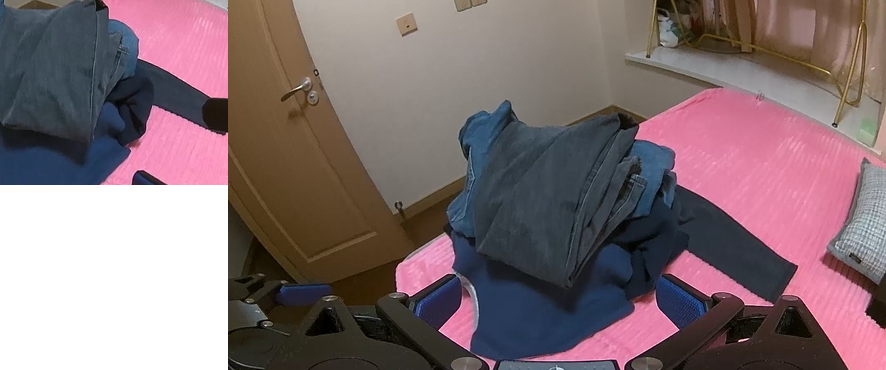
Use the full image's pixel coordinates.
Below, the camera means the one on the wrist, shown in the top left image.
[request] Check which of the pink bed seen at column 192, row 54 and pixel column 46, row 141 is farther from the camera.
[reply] pink bed seen at column 192, row 54
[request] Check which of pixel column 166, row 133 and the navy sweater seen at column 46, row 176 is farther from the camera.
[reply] pixel column 166, row 133
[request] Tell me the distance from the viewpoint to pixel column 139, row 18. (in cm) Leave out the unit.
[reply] 97.5
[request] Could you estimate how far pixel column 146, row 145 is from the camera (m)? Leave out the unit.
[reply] 0.571
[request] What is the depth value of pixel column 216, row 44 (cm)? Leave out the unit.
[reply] 93.2
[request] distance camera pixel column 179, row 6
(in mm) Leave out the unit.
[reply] 1122
